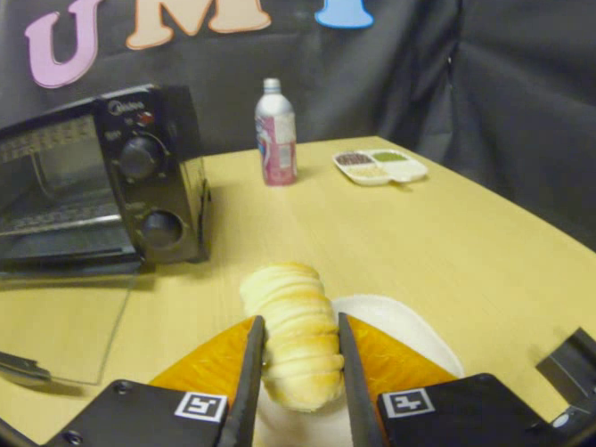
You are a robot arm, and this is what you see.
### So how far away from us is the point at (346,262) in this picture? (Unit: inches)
12 inches

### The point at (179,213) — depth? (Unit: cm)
25 centimetres

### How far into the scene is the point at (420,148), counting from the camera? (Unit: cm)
82 centimetres

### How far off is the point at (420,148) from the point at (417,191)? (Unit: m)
0.47 metres

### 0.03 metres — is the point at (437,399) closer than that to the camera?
no

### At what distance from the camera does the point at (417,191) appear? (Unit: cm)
44 centimetres

